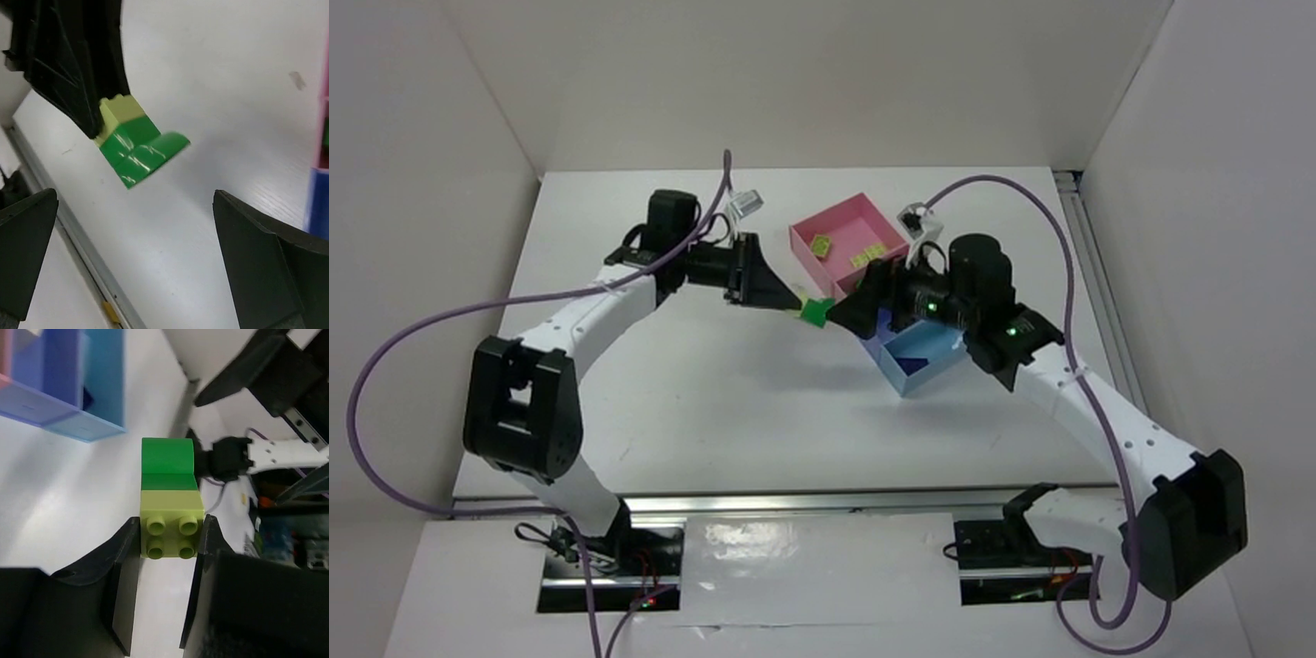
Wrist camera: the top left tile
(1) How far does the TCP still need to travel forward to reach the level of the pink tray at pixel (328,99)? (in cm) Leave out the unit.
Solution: 13.5
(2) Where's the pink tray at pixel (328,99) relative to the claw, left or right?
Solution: right
